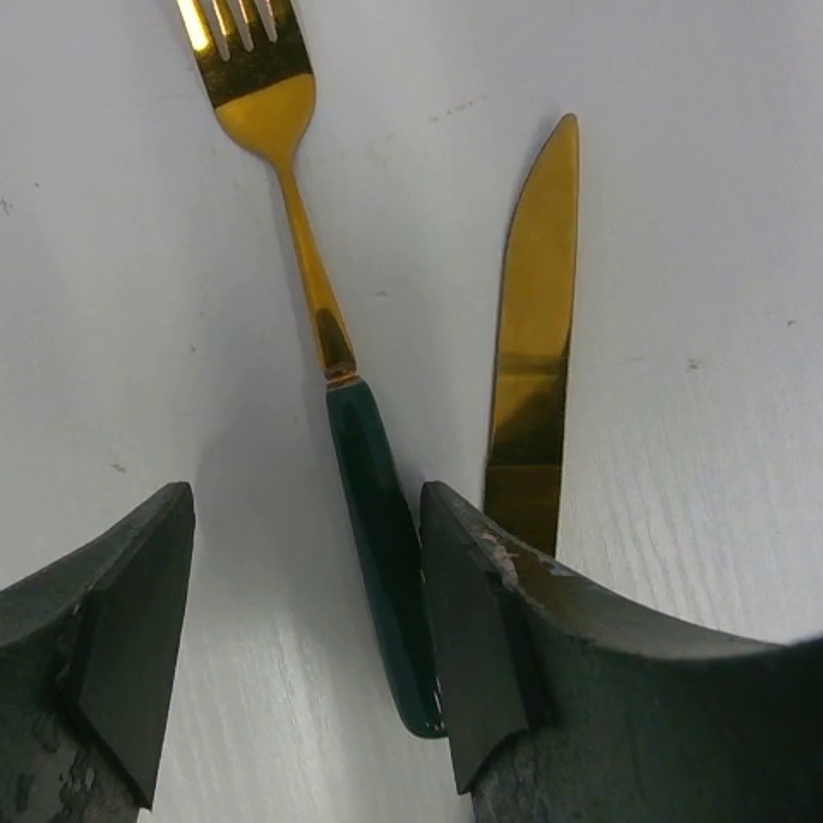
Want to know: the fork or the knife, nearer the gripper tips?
The fork.

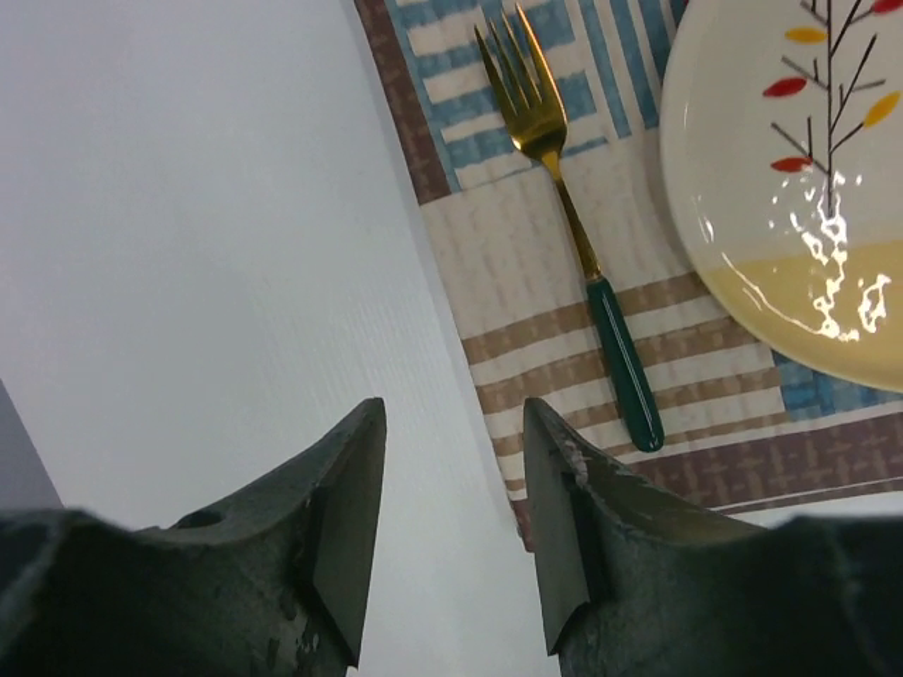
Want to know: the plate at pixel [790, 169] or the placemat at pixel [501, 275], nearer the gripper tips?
The placemat.

